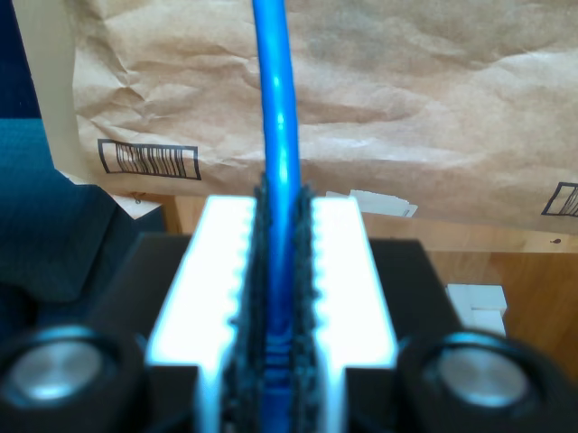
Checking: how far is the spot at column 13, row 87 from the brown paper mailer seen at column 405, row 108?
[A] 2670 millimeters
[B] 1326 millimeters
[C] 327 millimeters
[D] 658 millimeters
C
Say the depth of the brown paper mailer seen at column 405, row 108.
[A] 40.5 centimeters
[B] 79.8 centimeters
A
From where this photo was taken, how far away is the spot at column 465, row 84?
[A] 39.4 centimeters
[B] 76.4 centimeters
A
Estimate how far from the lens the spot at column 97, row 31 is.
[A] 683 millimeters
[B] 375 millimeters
B
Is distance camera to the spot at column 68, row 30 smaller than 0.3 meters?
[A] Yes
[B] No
B
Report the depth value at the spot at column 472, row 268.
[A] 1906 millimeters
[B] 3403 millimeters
A
